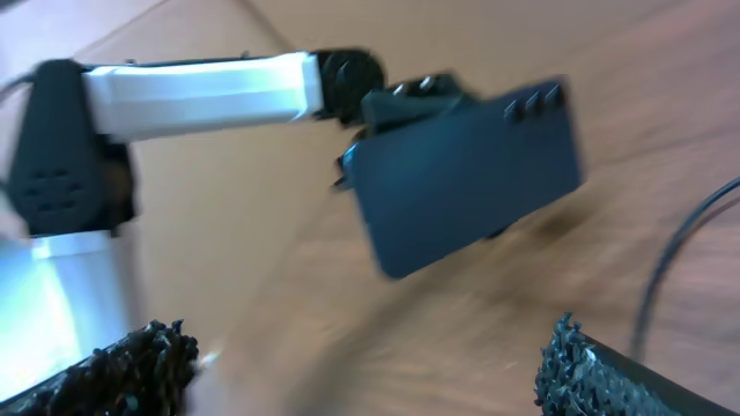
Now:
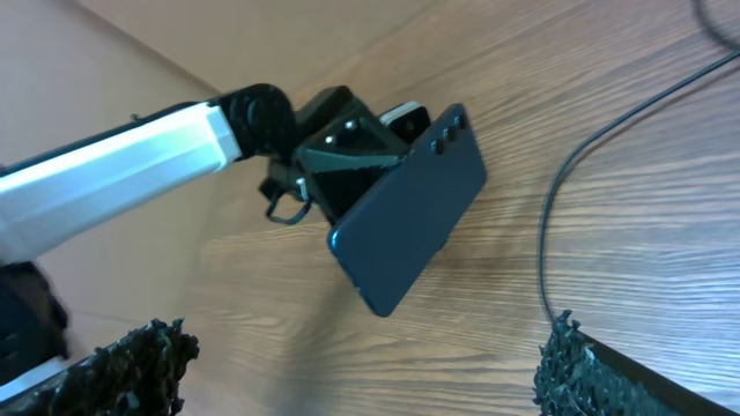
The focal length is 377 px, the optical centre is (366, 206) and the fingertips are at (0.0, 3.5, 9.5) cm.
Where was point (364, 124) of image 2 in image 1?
[443, 85]
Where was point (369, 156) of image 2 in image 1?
[432, 98]
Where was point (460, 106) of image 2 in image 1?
[562, 80]
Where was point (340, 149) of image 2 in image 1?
[406, 97]
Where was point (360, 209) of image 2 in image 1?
[391, 134]
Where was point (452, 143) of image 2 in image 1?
[538, 119]
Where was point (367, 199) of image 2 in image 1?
[403, 128]
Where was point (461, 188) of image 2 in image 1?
[540, 180]
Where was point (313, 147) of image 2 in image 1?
[378, 92]
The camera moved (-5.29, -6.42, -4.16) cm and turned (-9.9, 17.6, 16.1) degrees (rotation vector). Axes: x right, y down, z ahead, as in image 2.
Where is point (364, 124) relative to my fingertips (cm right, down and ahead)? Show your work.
Same point in image 1: (443, 85)
Lens distortion: small
With the camera's turn undone = (443, 85) rotated by (9.9, -17.6, -16.1) degrees = (280, 7)
Parallax in y = 7 − 124 = -117 px
Pixels from centre = 7 − 206 = -199 px
Depth = (focal length × move down − pixels from centre × move ahead) / parallax = (377 × (-6.42) − (-199) × (-4.16)) / (-117) = (-2420.34 − 827.84) / (-117) = -3248.18 / (-117) = 27.8 cm
Right of the camera = (x − centre x) × depth / focal length = (364 − 366) × 27.8 / 377 = -0.1 cm
Down from the camera = (y − centre y) × depth / focal length = (124 − 206) × 27.8 / 377 = -6.0 cm
From the fingertips = (right, down, depth) − fingertips = (-0.1, -6.0, 27.8) − (0.0, 3.5, 9.5) = (-0.1, -9.5, 18.3) cm
Between the fingers? no
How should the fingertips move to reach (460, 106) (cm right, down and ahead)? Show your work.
Same point in image 1: (562, 80)
Lens distortion: small
With the camera's turn undone = (562, 80) rotated by (9.9, -17.6, -16.1) degrees = (393, -16)
Parallax in y = -16 − 106 = -122 px
Pixels from centre = -16 − 206 = -222 px
Depth = (focal length × move down − pixels from centre × move ahead) / parallax = (377 × (-6.42) − (-222) × (-4.16)) / (-122) = (-2420.34 − 923.52) / (-122) = -3343.86 / (-122) = 27.4 cm
Right of the camera = (x − centre x) × depth / focal length = (460 − 366) × 27.4 / 377 = 6.8 cm
Down from the camera = (y − centre y) × depth / focal length = (106 − 206) × 27.4 / 377 = -7.3 cm
From the fingertips = (right, down, depth) − fingertips = (6.8, -7.3, 27.4) − (0.0, 3.5, 9.5) = (6.8, -10.8, 17.9) cm
Between the fingers? no
